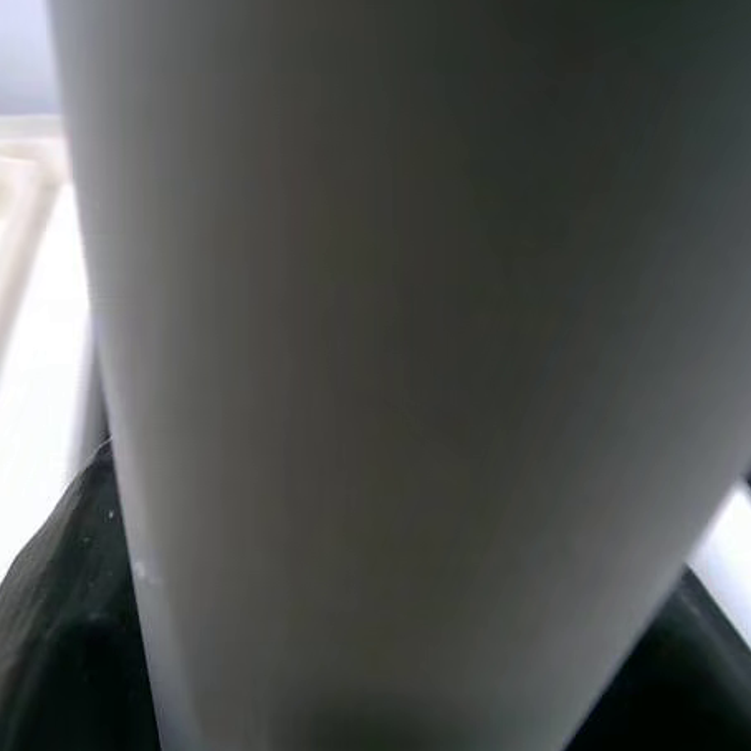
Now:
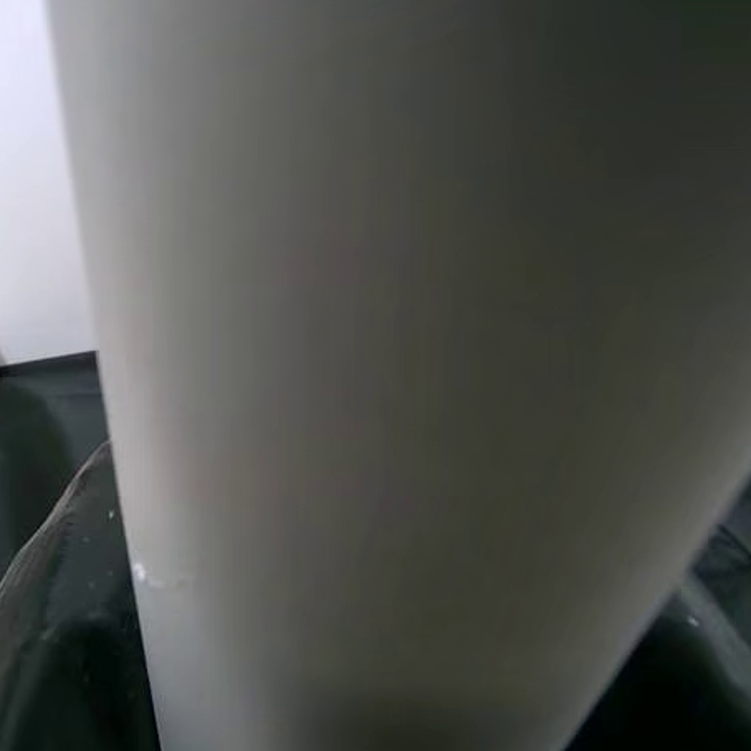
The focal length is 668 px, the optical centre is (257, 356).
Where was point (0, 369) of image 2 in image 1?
hidden
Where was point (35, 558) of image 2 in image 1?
on the gripper
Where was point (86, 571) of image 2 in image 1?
on the gripper
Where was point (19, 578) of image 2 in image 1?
on the gripper
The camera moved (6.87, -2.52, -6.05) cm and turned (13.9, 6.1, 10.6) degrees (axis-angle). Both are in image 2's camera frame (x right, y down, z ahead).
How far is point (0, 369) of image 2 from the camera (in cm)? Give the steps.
Same point in image 1: hidden, so can't triangulate
Depth by eye ~ 55.4 cm
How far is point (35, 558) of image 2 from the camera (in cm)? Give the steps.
Same point in image 1: it moves with the camera, so can't triangulate
Depth by eye ~ 6.5 cm
